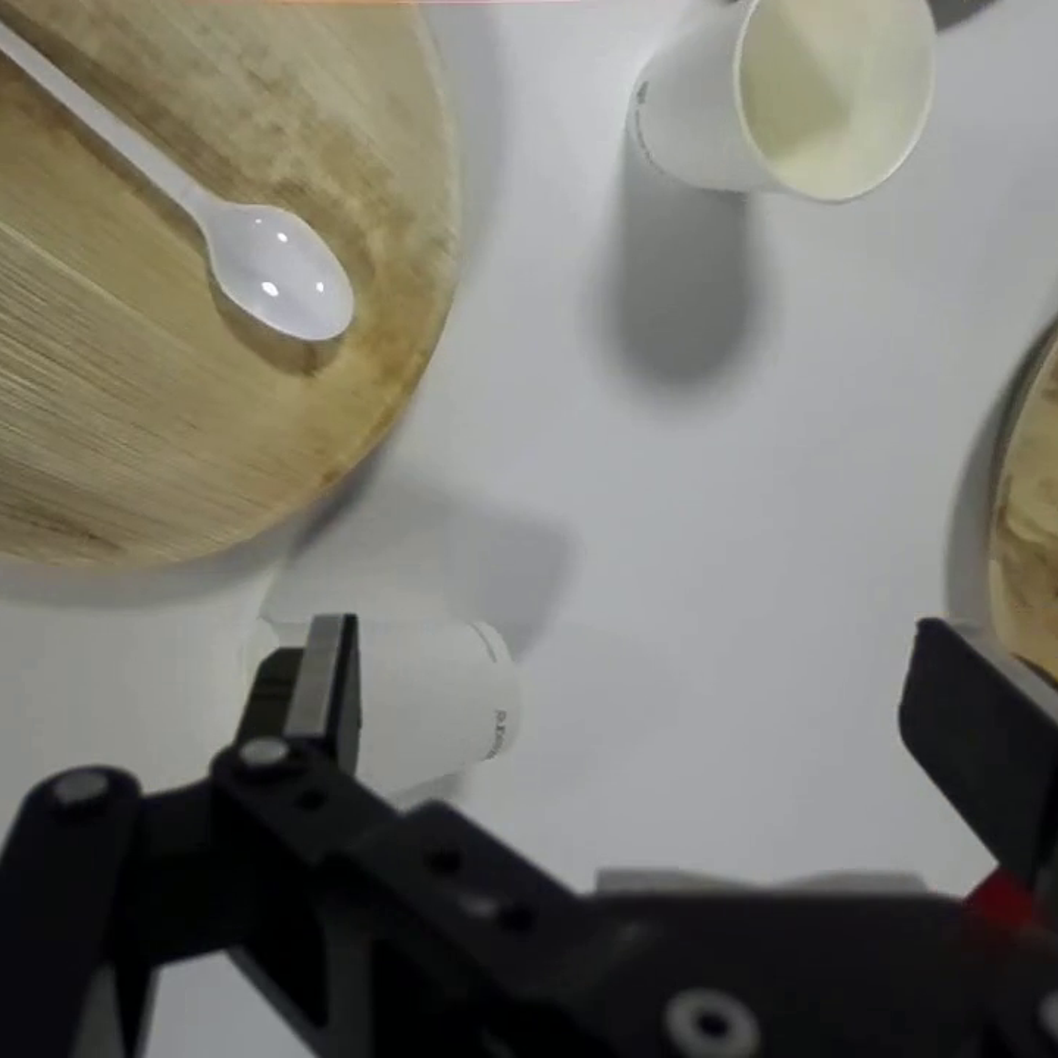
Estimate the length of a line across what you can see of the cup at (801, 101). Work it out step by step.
Real size ≈ 10.3 cm
Opposite edges: (634, 101), (932, 101)
Apparent size = 932 − 634 = 298 px
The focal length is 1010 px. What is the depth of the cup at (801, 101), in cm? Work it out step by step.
Distance = focal length × real size / apparent size = 1010 × 10.3 / 298 = 34.9 cm
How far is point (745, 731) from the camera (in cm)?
48.2
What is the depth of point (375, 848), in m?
0.091
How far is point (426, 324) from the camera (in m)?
0.352
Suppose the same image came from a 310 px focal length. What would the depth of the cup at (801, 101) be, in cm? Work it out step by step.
Distance = focal length × real size / apparent size = 310 × 10.3 / 298 = 10.7 cm
